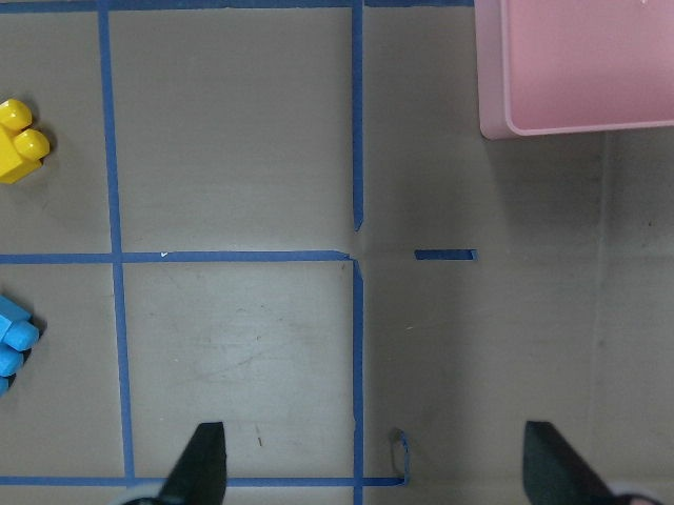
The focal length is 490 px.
If a tag for the gripper must sit beside it facing away from the light-blue block at pixel (19, 334), should it go on the gripper's right or left side? right
Starting from the centre of the picture, which direction leads away from the pink box at pixel (567, 65), left or right? left
Fill the blank with left or right so the sentence is incorrect for the camera view: 'The gripper is not to the ___ of the light-blue block at pixel (19, 334).' right
